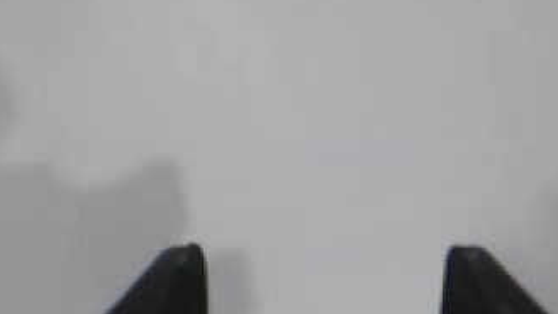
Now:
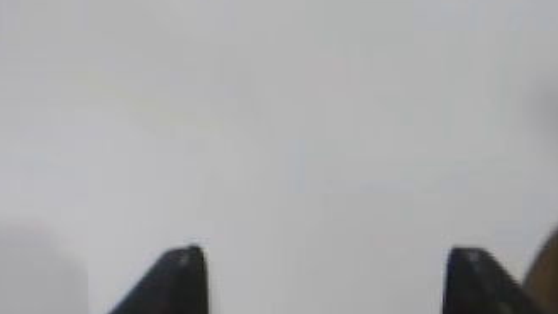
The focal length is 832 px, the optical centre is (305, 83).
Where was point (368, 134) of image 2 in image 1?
out of view
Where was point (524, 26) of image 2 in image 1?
[464, 193]
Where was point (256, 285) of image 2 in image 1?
out of view
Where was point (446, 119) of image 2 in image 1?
out of view
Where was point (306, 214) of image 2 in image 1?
out of view
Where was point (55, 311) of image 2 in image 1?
out of view
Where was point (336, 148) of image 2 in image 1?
out of view
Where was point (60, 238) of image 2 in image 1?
out of view
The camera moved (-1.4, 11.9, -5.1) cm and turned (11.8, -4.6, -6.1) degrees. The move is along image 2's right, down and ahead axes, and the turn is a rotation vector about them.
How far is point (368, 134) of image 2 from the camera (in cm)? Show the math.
Same point in image 1: out of view, so can't triangulate
Estimated depth: about 29.0 cm
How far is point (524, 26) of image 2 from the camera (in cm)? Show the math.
Same point in image 1: (464, 193)
Lens distortion: small
With the camera's turn undone = (464, 193) rotated by (-11.8, 4.6, 6.1) degrees = (522, 400)
Shift in y = 400 - 26 = 374 px
Pixels from centre = 400 - 83 = 317 px
Depth = (focal length * move down - pixels from centre * move ahead) / shift = (832 * 11.9 - 317 * (-5.1)) / 374 = (9900.8 - (-1616.7)) / 374 = 11517.5 / 374 = 30.8 cm
